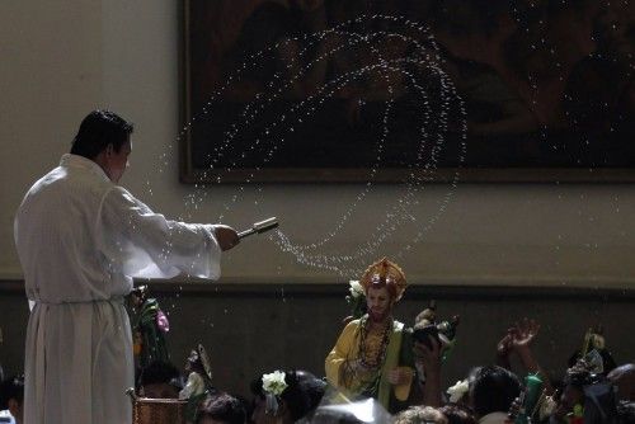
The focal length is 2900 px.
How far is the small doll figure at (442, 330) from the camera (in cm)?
1385.1
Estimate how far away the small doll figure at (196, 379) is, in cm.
1379.0
